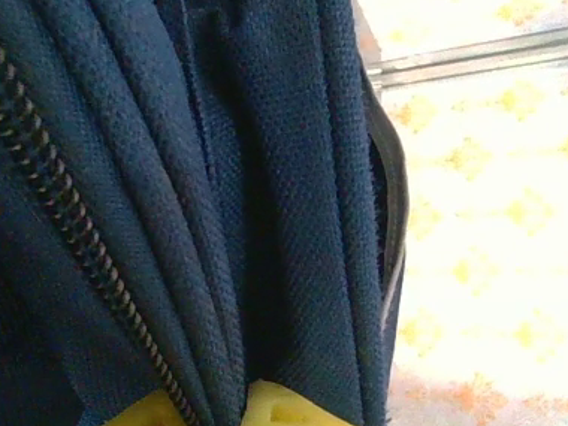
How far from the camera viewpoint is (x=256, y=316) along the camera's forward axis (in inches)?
3.43

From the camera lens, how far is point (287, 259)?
0.270 feet

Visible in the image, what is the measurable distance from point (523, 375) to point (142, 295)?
0.671 meters

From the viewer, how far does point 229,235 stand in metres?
0.084

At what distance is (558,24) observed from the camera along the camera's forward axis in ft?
2.381

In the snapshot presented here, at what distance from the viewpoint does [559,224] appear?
68.8 cm

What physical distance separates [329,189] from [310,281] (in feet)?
0.044

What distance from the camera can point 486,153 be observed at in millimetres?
747

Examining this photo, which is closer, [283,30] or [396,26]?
[283,30]

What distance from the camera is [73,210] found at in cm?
5.9

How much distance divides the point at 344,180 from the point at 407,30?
0.716m

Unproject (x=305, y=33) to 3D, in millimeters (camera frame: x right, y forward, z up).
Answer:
(3, 77, 23)

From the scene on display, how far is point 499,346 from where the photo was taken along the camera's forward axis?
0.674 metres

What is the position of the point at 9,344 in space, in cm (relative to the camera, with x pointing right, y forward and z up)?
(-4.1, 8.4, -2.0)

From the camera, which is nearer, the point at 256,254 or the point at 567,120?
the point at 256,254

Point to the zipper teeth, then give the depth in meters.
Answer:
(20, 127), 0.055 meters

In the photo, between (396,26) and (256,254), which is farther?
(396,26)
